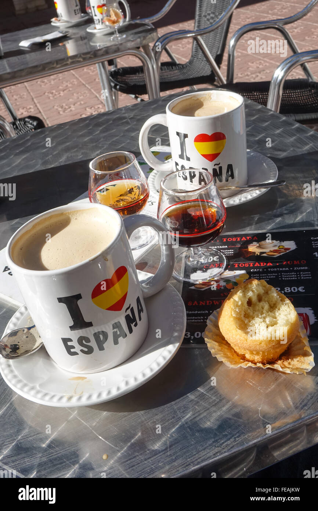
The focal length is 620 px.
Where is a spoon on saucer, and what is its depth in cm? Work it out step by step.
Pixel: (249, 186)
Opposite edges: (158, 191), (285, 183)
Apparent size = sqrt((285 - 158)^2 + (191 - 183)^2) = 127 px
Actual size: about 12.7 cm
Distance from the camera = focal length * actual size / apparent size = 620 * 12.7 / 127 = 62.0 cm
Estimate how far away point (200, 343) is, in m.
0.49
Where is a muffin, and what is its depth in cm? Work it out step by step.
Pixel: (258, 321)
Opposite edges: (238, 285), (278, 356)
Apparent size = sqrt((278 - 238)^2 + (356 - 285)^2) = 81 px
Actual size: about 6.1 cm
Distance from the camera = focal length * actual size / apparent size = 620 * 6.1 / 81 = 46.7 cm
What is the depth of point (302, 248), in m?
0.56
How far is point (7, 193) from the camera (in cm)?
74.1
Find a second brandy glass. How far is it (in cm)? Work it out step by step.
Pixel: (193, 222)
Opposite edges: (184, 170), (203, 281)
Apparent size = sqrt((203 - 184)^2 + (281 - 170)^2) = 113 px
Actual size: about 9.9 cm
Distance from the camera = focal length * actual size / apparent size = 620 * 9.9 / 113 = 54.3 cm
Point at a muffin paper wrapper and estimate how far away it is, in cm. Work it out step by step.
Pixel: (282, 363)
Opposite edges: (205, 340), (313, 361)
Apparent size = sqrt((313 - 205)^2 + (361 - 340)^2) = 110 px
Actual size: about 8.2 cm
Distance from the camera = focal length * actual size / apparent size = 620 * 8.2 / 110 = 46.2 cm
